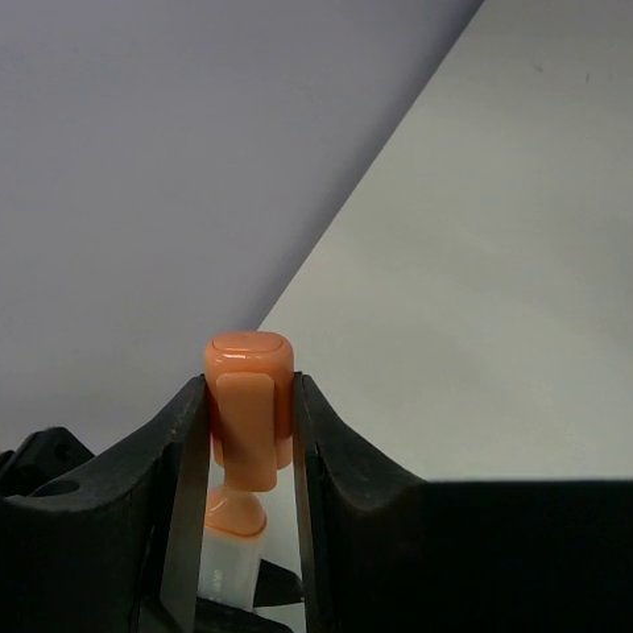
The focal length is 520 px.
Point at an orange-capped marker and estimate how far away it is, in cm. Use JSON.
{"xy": [247, 363], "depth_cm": 12.9}
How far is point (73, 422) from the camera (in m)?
0.625
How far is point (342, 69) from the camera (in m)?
0.570
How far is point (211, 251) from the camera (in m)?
0.601
